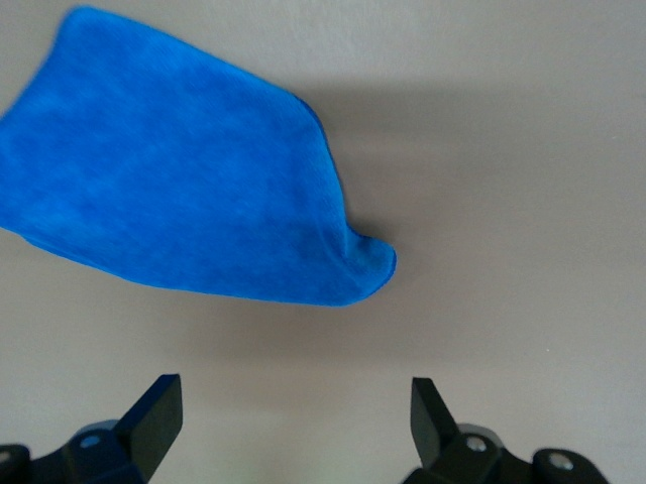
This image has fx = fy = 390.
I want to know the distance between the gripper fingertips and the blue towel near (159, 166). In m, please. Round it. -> 0.22 m
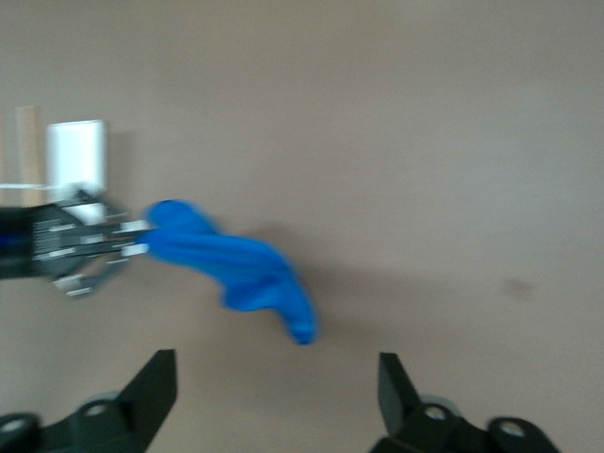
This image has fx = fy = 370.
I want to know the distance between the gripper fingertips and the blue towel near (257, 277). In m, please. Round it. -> 0.29 m
